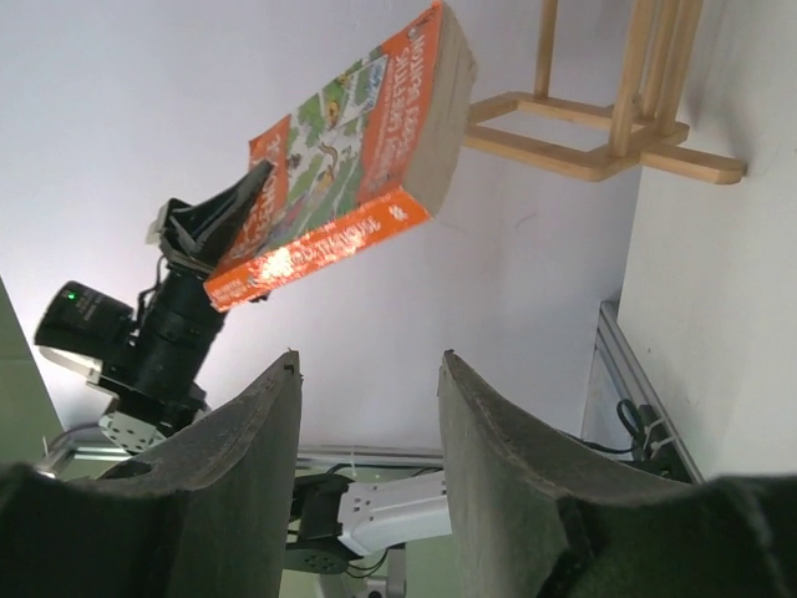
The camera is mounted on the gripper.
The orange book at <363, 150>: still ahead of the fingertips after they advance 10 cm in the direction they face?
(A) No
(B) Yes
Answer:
(B)
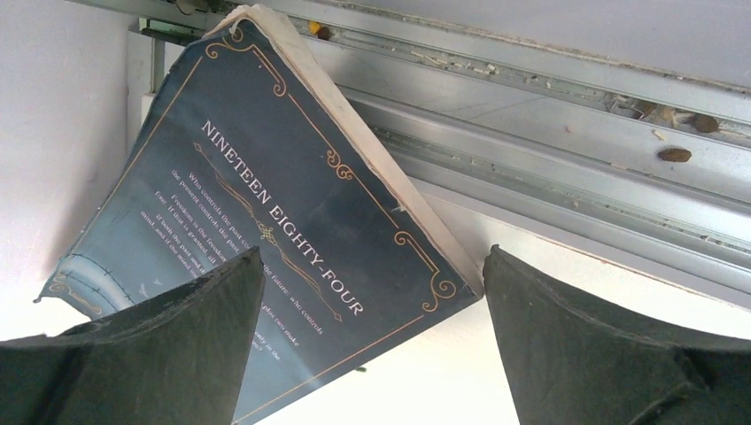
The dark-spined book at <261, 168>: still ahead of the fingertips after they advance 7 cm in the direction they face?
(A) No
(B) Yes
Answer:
(A)
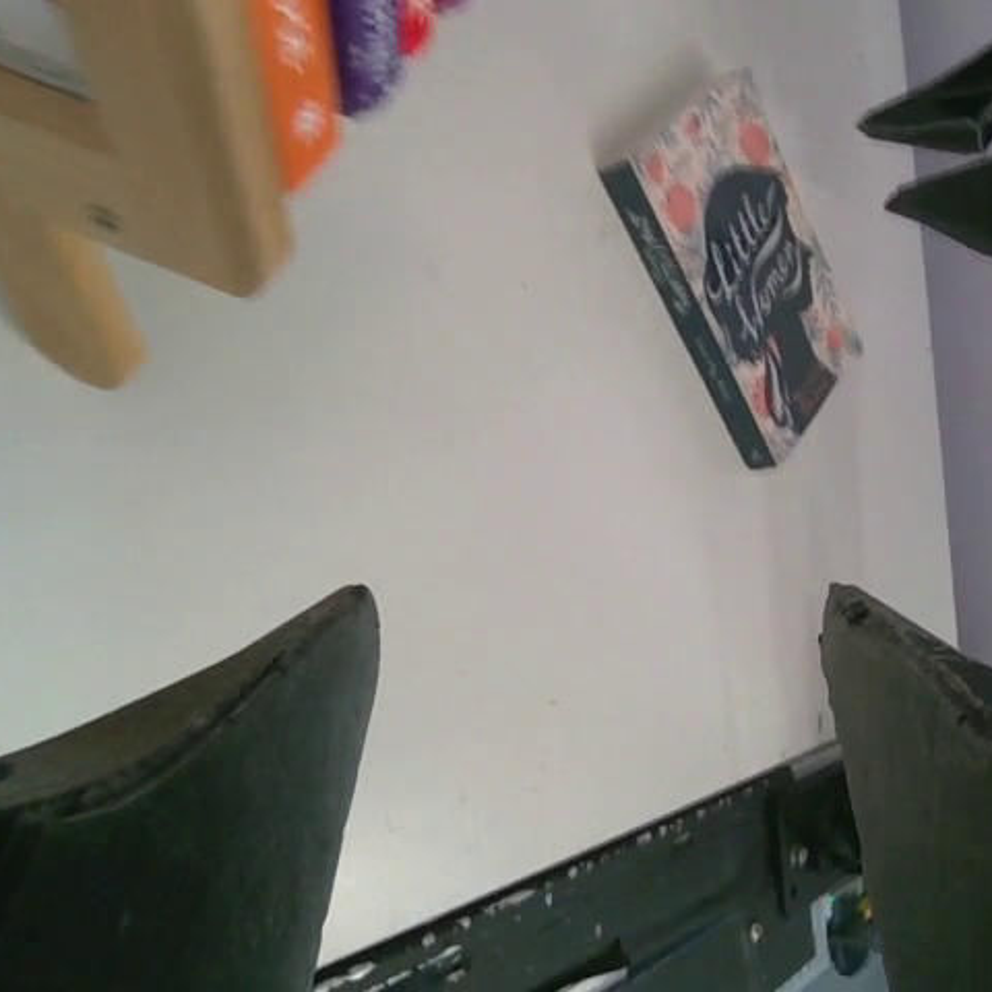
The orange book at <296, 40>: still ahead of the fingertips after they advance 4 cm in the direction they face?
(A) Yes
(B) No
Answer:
(A)
